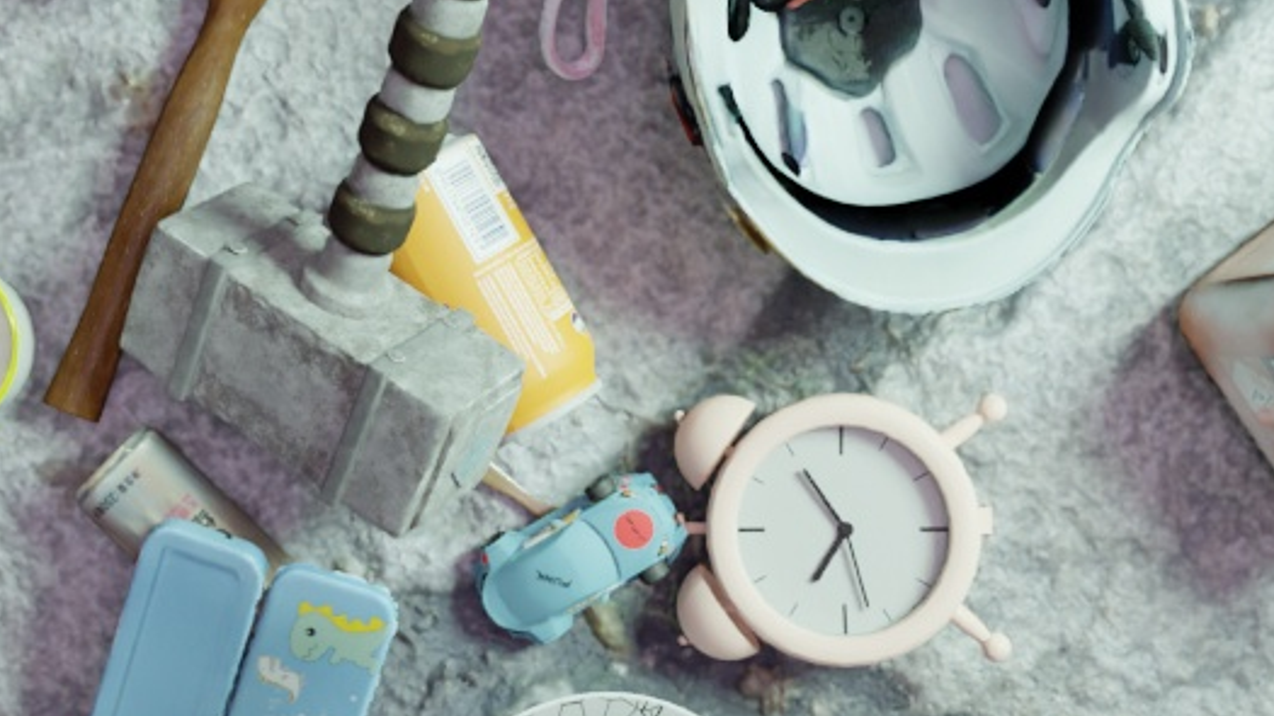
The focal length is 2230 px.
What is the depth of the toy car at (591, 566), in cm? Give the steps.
Endpoints: (484, 614), (670, 497)
Physical size ≈ 10.7 cm
Size in the image = √((670 − 484)² + (614 − 497)²) = 220 px
Distance from the camera = focal length × physical size ÷ size in the image = 2230 × 10.7 ÷ 220 = 108.5 cm
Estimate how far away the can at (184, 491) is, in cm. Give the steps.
Endpoints: (122, 441), (270, 578)
Physical size ≈ 9.7 cm
Size in the image = √((270 − 122)² + (578 − 441)²) = 202 px
Distance from the camera = focal length × physical size ÷ size in the image = 2230 × 9.7 ÷ 202 = 107.1 cm
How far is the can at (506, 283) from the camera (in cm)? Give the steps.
Endpoints: (441, 147), (586, 399)
Physical size ≈ 14.1 cm
Size in the image = √((586 − 441)² + (399 − 147)²) = 291 px
Distance from the camera = focal length × physical size ÷ size in the image = 2230 × 14.1 ÷ 291 = 108.1 cm
